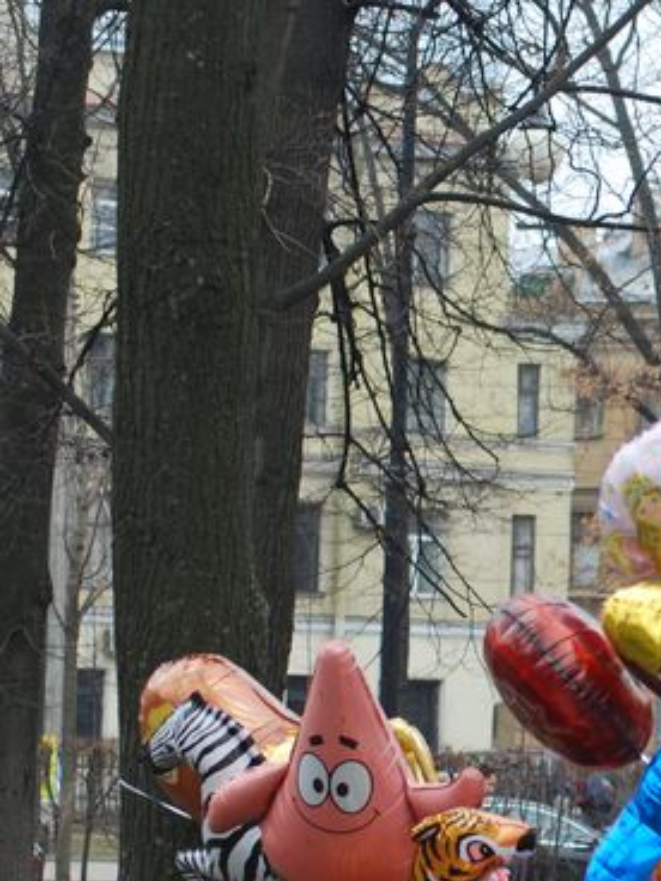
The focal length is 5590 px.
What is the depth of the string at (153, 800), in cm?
1090.0
